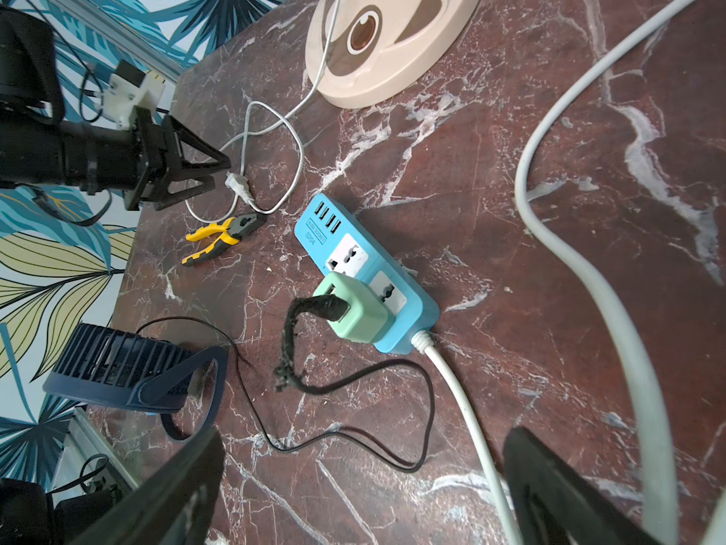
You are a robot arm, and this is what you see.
The green adapter block lies ahead of the gripper tips, along the gripper axis, by 99 mm.
The power strip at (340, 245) lies ahead of the gripper tips, along the gripper axis, by 188 mm.
The lateral correction needed for the power strip is to the left.
The lateral move that lines the hand up with the green adapter block is 2 mm right.
